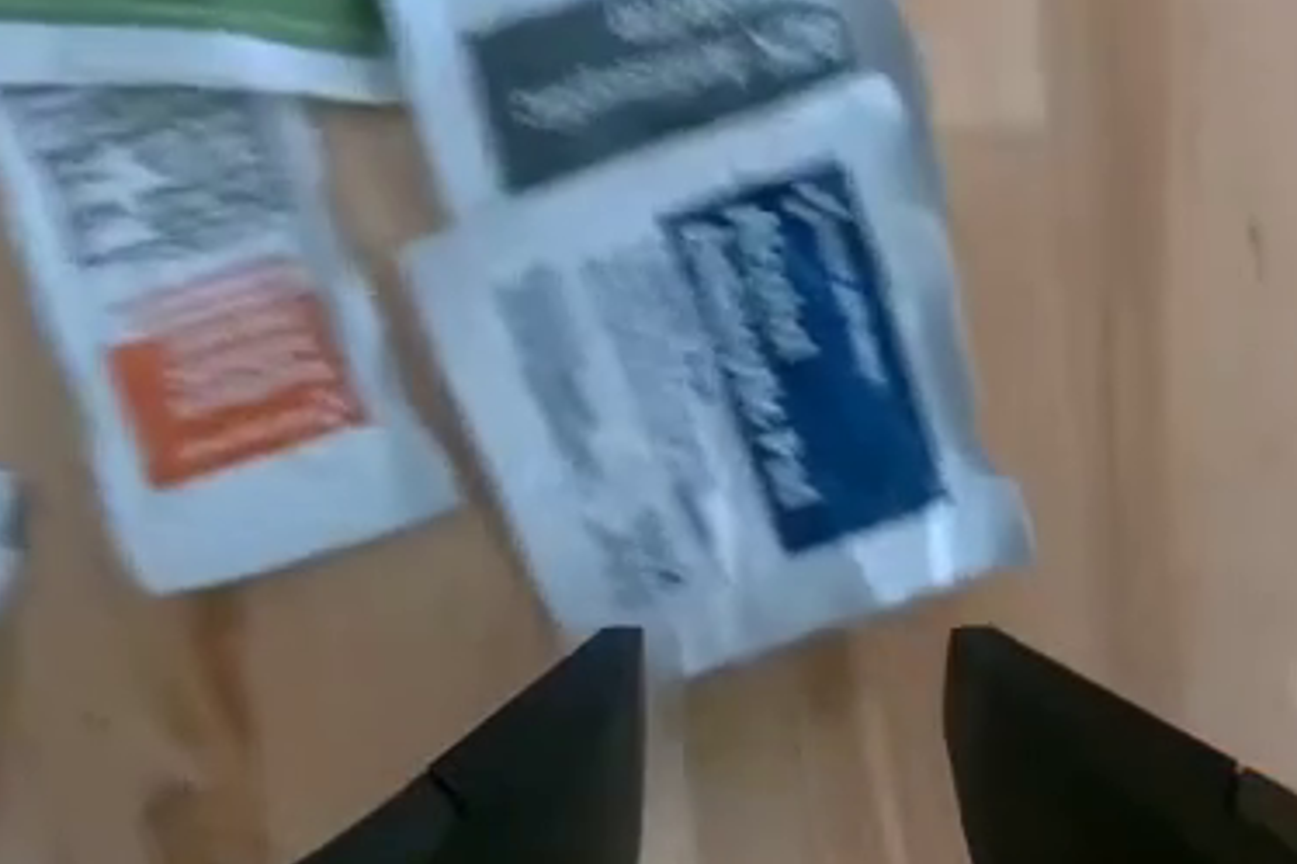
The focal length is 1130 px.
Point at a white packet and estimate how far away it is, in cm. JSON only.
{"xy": [261, 445], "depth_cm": 11.3}
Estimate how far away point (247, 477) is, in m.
0.113
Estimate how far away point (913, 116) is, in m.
0.112
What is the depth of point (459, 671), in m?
0.116
